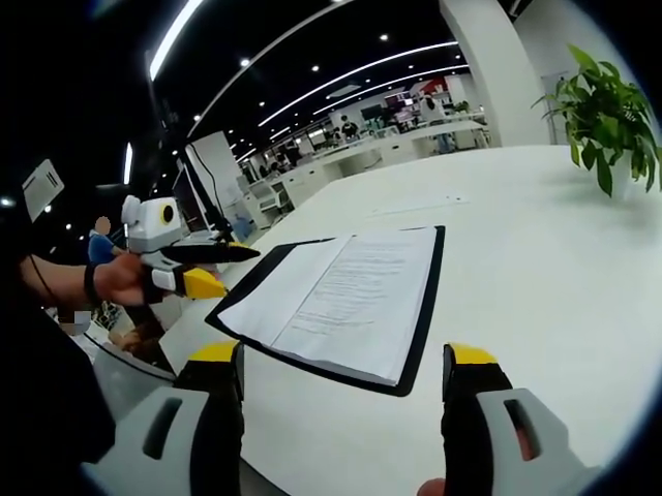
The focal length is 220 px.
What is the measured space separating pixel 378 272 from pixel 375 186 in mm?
542

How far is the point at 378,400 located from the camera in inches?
6.99

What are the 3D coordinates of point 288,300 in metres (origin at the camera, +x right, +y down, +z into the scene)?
(-0.090, 0.083, 0.373)

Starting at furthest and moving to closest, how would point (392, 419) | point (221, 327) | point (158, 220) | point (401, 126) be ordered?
point (401, 126) → point (221, 327) → point (158, 220) → point (392, 419)

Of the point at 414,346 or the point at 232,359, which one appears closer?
the point at 232,359

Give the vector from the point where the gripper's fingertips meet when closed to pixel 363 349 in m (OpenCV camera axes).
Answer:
(0.023, 0.043, 0.095)

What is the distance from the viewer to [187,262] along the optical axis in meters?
0.258

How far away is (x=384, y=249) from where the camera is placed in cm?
38.8

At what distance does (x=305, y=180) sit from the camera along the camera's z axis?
276.4 cm

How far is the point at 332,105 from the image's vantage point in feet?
16.885

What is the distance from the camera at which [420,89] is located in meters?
5.148

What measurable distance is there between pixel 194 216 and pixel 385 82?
262.42 inches

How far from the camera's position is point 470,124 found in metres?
1.884

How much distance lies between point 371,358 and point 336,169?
297.9cm

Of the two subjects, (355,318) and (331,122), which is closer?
(355,318)

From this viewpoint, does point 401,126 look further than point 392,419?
Yes

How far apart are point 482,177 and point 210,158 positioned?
5005 millimetres

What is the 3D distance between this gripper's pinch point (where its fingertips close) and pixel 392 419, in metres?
0.106

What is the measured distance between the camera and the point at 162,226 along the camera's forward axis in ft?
0.691

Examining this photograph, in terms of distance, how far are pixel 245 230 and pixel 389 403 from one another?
4.193 m

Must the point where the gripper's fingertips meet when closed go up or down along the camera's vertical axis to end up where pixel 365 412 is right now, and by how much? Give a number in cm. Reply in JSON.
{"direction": "down", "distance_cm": 9.3}

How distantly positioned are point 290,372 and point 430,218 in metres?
0.393

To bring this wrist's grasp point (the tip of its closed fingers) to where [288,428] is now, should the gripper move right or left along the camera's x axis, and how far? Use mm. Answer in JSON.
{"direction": "left", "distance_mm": 59}

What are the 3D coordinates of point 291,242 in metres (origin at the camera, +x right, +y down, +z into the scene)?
(-0.143, -0.033, 0.645)

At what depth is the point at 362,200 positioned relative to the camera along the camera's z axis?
708 mm

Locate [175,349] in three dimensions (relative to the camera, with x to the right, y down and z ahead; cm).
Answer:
(-39.6, 23.3, 38.1)

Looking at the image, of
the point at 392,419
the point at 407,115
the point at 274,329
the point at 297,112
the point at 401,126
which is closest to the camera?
the point at 392,419
